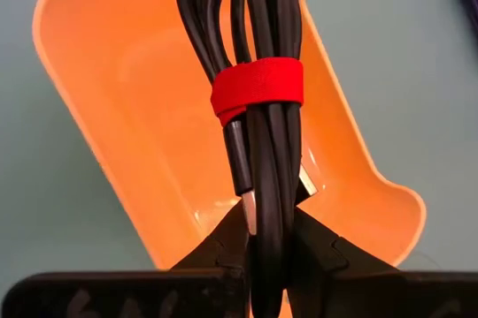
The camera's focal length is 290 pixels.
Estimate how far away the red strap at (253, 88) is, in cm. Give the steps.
Actual span: about 2.8 cm
Opposite edges: (210, 101), (301, 75)
Span in pixels = sqrt((301 - 210)^2 + (101 - 75)^2) = 95 px
Distance = focal length * actual span / span in pixels = 290 * 2.8 / 95 = 8.5 cm
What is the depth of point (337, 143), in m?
0.211
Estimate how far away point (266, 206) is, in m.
0.078
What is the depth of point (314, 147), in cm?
23.2
